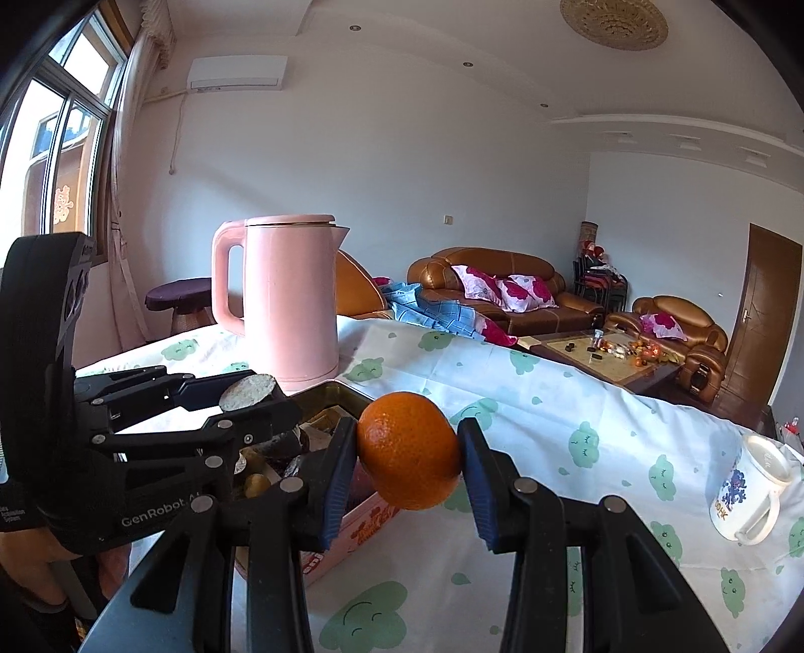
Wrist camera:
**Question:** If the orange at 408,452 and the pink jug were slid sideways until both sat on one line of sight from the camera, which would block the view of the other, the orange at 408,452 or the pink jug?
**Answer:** The orange

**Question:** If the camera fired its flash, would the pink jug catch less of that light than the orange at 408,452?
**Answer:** Yes

